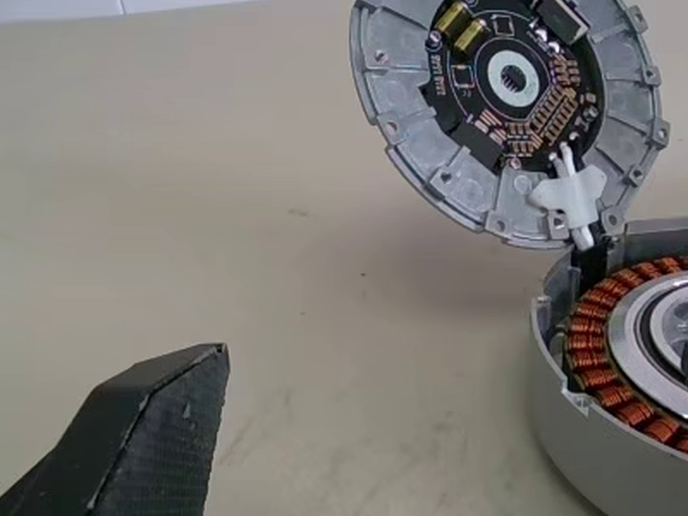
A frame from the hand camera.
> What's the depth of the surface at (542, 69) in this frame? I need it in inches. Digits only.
7.1
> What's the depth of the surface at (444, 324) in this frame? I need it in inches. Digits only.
7.5
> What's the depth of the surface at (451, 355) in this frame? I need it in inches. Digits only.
7.0
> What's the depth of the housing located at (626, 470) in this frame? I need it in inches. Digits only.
4.5
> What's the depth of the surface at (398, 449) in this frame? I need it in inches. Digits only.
6.0
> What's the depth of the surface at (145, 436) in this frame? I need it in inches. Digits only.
2.9
